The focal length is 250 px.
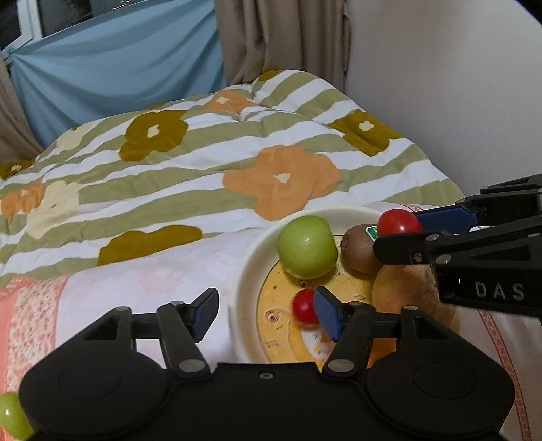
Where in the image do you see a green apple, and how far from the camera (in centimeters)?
[306, 246], 19.7 centimeters

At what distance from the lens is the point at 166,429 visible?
0.04m

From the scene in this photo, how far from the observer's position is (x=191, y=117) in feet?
2.30

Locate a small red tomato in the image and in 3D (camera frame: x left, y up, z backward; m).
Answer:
(303, 305), at (-0.027, -0.050, -0.180)

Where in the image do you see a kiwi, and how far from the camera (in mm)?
(358, 249), 205 mm

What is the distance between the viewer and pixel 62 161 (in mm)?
736

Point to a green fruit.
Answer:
[12, 419]

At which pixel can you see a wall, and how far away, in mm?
(440, 84), 608 mm

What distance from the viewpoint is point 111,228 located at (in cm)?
53.9

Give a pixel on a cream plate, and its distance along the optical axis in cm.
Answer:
(244, 271), 20.4 cm

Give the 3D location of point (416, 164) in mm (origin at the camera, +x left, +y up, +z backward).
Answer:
(-388, 186, -554)

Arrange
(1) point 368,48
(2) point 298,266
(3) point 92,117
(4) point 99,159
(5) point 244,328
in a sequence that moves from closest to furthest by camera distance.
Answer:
1. (5) point 244,328
2. (2) point 298,266
3. (4) point 99,159
4. (1) point 368,48
5. (3) point 92,117

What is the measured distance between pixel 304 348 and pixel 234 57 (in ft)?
3.87

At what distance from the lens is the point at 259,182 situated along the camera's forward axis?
590mm

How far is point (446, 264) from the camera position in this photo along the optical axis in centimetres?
7.8

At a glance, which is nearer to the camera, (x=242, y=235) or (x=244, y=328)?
(x=244, y=328)

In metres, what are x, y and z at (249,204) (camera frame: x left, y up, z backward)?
(0.038, 0.070, -0.549)

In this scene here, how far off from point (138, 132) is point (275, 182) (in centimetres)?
52.7

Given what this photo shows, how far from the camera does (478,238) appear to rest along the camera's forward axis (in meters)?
0.08

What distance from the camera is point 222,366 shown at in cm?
6.3

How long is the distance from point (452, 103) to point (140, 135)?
1.07 metres

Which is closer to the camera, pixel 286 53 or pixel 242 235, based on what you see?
pixel 242 235

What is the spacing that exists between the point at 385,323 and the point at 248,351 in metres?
0.11
